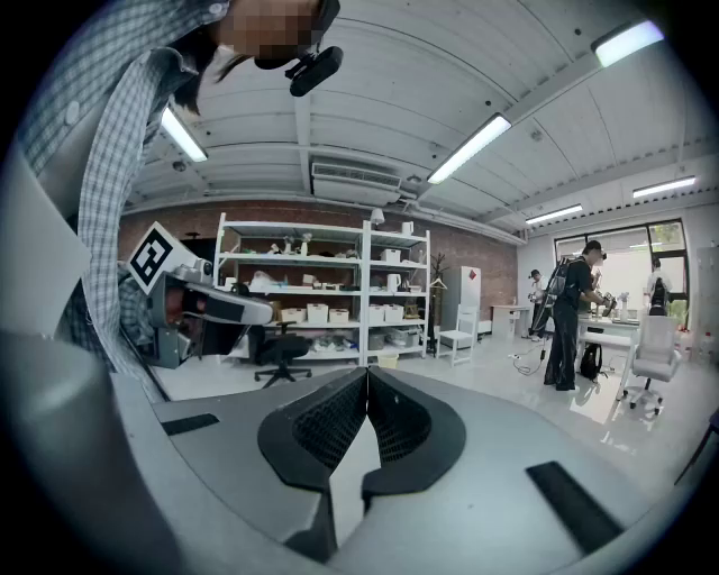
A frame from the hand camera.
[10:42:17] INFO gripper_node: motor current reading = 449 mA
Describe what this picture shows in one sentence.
A fisheye view over a gripper's jaws shows a bright workshop with white storage shelves, office chairs and several people, some working near a table by the windows.
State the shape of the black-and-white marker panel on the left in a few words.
Square, tilted
is the point at (502, 321) behind the point at (392, 211) depth-wise
Write 1 for yes and 0 for no.
1
What is the distance between the camera and the brick wall at (461, 247) (feet)? Tell me briefly.
Looks like 11.6 ft.
Is it the point at (406, 158) or the point at (446, 198) that's closer to the camera? Answer in a sentence.
The nearer one is the point at (406, 158).
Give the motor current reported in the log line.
449 mA
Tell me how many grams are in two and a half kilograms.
Two and a half kilograms is 2,500 grams.
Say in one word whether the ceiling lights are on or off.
On
